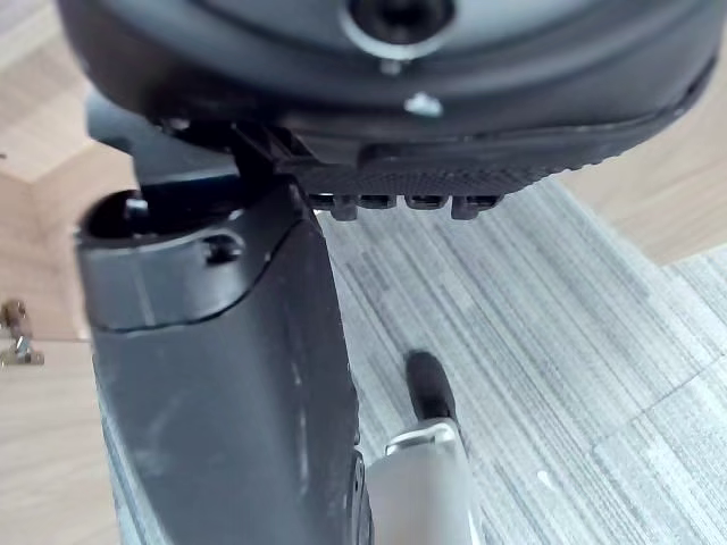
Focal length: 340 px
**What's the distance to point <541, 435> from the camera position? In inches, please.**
Looks like 21.4 in.

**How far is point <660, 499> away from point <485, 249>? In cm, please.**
Best guess: 45.7 cm.

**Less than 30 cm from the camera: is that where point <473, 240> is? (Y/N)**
N

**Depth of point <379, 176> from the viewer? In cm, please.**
Estimated at 8.0 cm.

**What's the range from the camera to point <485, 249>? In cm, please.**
About 61.1 cm.

